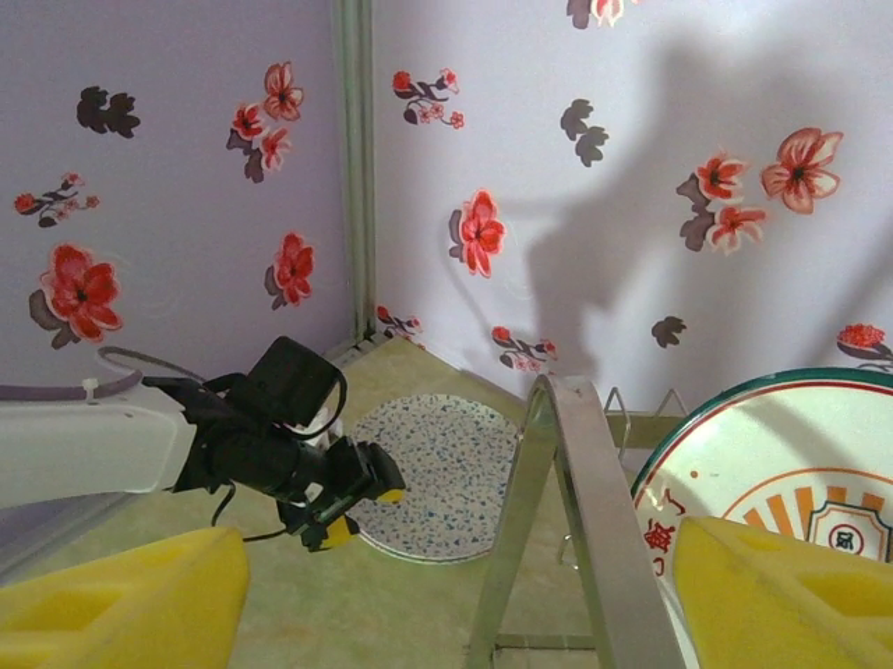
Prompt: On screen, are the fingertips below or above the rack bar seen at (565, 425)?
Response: below

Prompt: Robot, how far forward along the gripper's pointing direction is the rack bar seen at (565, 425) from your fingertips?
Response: 11.1 centimetres

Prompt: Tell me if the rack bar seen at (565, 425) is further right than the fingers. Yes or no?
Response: yes

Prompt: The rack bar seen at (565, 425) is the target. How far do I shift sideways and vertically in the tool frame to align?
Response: right: 4.4 centimetres; down: 5.0 centimetres

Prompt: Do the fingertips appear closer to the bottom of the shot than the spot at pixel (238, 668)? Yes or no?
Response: no

